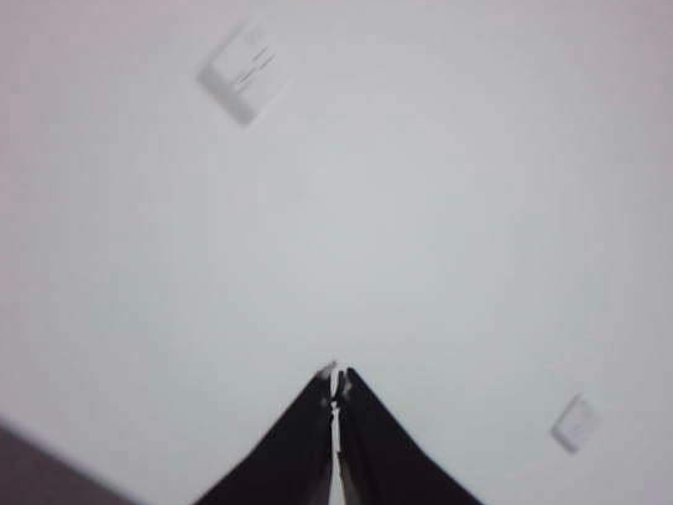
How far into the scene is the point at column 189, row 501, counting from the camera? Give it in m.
Approx. 0.791 meters.
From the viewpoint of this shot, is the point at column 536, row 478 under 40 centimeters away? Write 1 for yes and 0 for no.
0
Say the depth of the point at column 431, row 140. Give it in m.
Approx. 0.818 meters.
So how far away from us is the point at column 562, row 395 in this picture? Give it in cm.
Approx. 92.9 centimeters.
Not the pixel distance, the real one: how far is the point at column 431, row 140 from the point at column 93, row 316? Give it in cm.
Approx. 51.6 centimeters.
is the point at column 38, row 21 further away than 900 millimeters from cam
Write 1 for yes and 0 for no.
0
